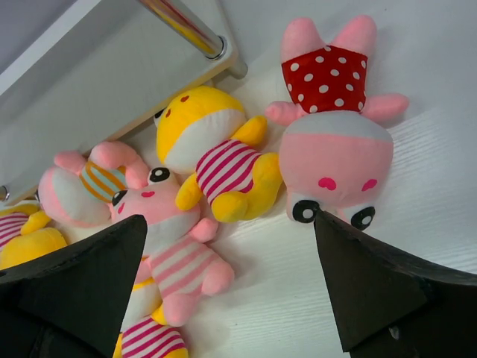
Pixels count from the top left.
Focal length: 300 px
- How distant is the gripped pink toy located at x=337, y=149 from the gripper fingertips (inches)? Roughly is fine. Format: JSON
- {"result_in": 5}
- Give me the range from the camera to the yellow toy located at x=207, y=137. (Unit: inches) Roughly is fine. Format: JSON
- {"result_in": 13}
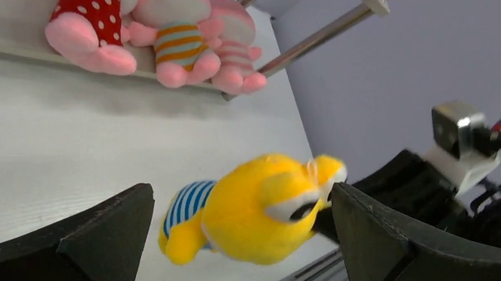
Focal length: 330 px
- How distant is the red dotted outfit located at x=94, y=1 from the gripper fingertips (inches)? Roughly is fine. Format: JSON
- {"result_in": 12}
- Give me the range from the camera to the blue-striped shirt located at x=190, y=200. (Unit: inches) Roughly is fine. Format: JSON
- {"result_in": 12}
